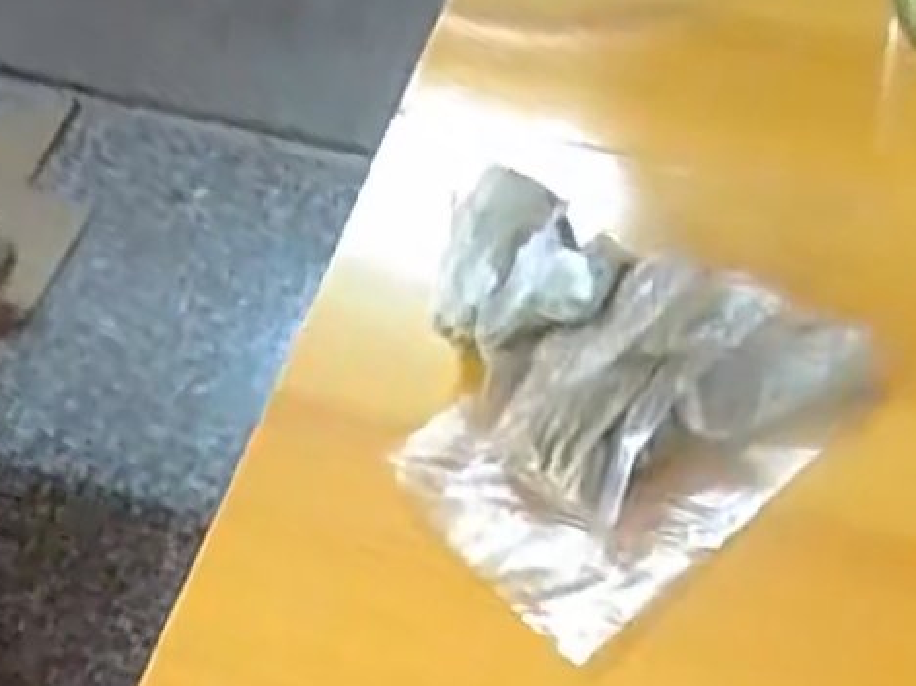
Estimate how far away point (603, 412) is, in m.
0.407
